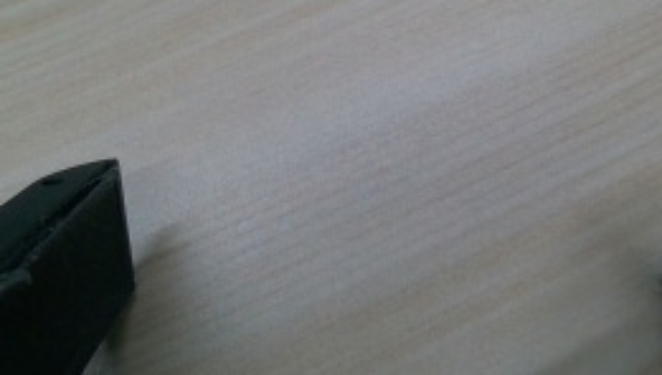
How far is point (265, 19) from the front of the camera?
120 mm

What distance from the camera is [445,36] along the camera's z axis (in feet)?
0.382

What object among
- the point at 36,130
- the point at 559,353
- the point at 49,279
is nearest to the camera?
the point at 49,279

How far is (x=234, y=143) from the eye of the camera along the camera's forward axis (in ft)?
0.356

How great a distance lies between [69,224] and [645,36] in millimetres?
116

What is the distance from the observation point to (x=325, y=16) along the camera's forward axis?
0.120 meters

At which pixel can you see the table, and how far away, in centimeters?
(343, 105), 11.1 centimeters

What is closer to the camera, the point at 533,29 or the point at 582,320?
the point at 582,320

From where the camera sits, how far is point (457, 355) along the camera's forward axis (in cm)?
9.2

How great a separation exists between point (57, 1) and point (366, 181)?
0.272ft

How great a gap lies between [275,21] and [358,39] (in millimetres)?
19

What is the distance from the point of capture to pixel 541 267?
97mm

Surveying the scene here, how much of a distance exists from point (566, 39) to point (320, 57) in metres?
0.053

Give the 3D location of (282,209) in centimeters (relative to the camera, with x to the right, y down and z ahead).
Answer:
(-0.9, 0.4, 10.3)

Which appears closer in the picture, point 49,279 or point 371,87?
point 49,279

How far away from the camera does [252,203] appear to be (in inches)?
4.07

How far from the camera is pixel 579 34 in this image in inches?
4.55

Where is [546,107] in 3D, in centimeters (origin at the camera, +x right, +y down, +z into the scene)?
(4.4, -1.6, 10.9)
